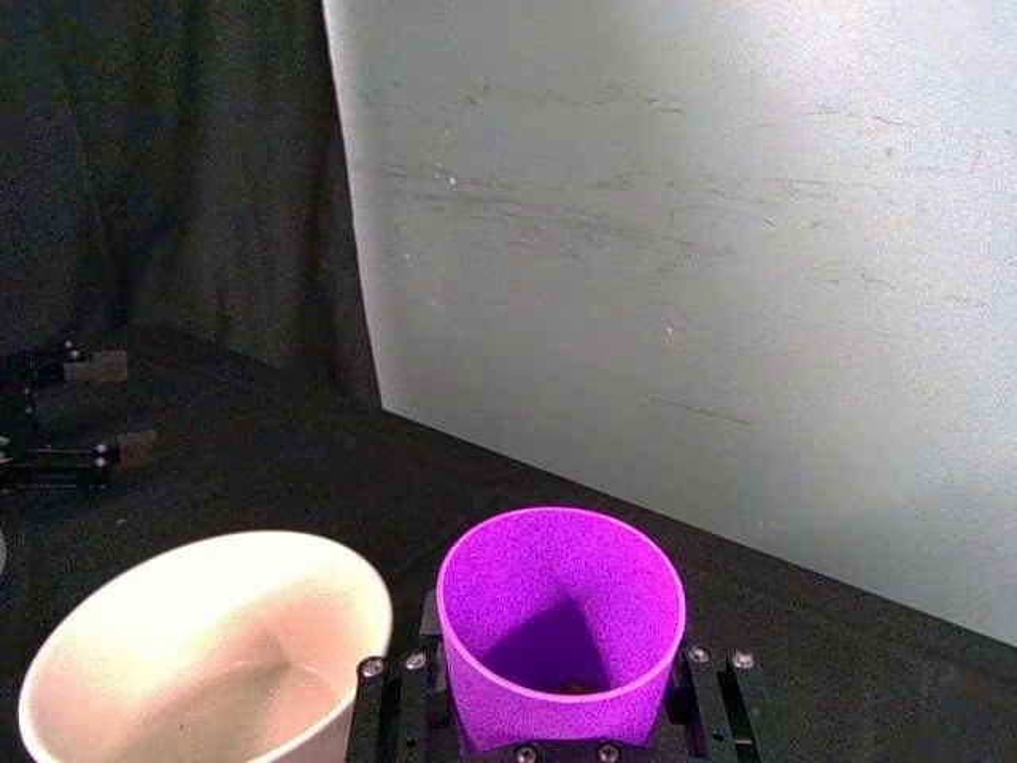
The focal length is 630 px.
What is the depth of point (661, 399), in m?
0.769
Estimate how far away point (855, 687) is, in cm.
32.7
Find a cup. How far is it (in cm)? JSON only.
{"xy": [220, 650], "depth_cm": 30.8}
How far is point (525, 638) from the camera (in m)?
0.164
